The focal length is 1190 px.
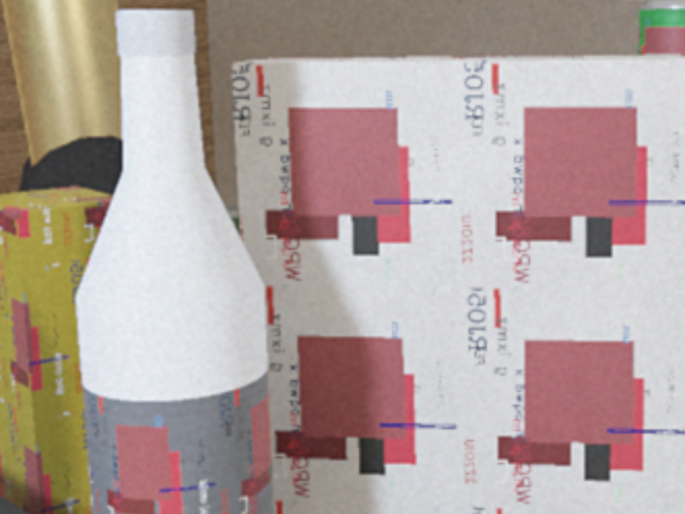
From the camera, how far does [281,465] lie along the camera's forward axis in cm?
57.7

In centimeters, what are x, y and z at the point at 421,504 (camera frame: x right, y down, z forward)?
(3.8, 11.7, 56.6)

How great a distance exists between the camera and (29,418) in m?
0.679

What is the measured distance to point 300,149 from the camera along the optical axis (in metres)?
0.544

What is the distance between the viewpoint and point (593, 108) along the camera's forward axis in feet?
1.680

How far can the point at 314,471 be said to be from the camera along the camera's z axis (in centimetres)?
57.4

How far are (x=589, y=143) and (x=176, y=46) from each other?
0.180 meters

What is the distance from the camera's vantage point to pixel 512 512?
0.557 meters

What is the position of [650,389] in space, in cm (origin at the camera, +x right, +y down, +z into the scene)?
(14.0, 6.0, 53.1)

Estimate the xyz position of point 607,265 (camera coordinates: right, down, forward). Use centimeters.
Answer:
(11.8, 0.4, 52.4)

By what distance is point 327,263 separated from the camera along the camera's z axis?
0.552 m

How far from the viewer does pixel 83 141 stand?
2.894 feet

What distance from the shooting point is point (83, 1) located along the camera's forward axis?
883 mm
